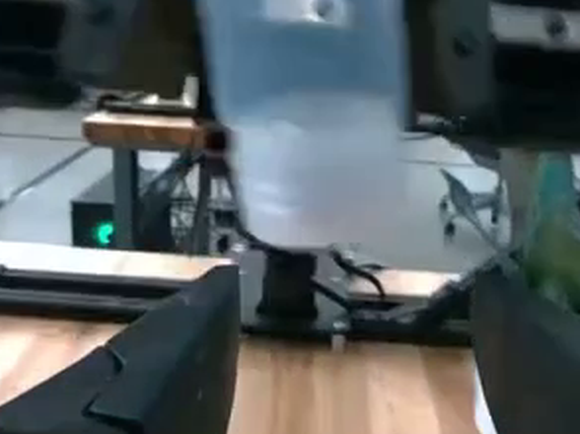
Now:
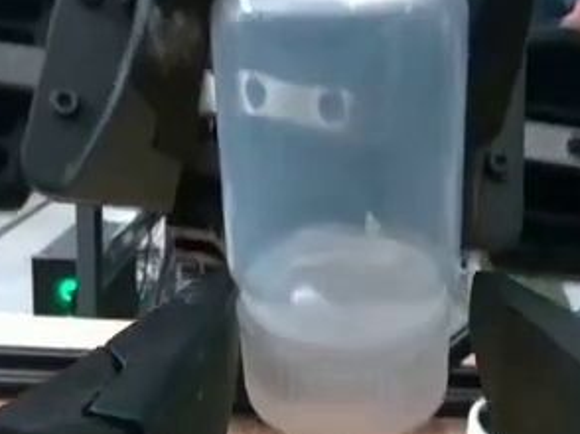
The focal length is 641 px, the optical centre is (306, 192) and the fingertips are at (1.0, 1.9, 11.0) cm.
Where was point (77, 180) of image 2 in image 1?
[110, 72]
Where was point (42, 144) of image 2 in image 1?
[80, 45]
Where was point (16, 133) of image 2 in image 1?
[59, 41]
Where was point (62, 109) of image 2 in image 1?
[93, 13]
